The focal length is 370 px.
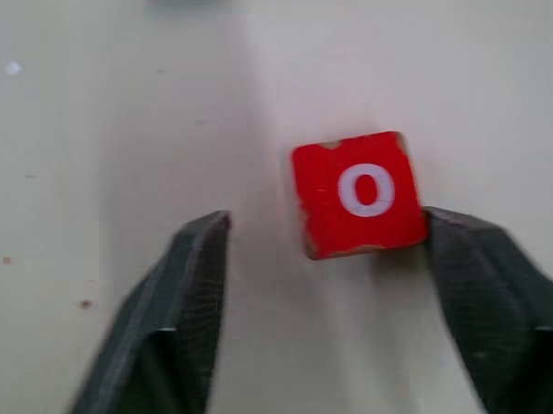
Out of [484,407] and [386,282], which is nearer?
[484,407]

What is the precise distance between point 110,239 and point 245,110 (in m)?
0.058

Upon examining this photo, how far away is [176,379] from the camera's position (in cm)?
6.5

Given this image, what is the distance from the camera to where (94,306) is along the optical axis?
0.103 metres

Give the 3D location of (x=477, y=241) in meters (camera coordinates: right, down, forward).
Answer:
(0.041, 0.007, 0.075)

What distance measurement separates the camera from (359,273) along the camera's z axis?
0.105 meters

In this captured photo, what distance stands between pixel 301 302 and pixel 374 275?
0.074 ft

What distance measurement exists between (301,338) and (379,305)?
0.078 ft

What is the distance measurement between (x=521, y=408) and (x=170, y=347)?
6.4 centimetres

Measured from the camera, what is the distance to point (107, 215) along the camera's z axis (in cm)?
10.9

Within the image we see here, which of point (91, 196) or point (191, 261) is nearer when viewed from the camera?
point (191, 261)

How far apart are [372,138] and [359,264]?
0.036m

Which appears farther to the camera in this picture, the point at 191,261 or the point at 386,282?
the point at 386,282

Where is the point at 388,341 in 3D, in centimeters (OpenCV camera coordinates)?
(3.1, 3.7, 10.1)

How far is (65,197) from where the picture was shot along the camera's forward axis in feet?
0.364

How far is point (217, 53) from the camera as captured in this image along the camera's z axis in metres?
0.121

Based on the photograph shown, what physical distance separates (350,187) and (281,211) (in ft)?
0.076

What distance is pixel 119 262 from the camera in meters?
0.106

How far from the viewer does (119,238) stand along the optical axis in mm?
108

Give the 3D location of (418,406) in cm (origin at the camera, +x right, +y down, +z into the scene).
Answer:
(3.8, 5.3, 9.7)

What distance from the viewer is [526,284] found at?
64mm
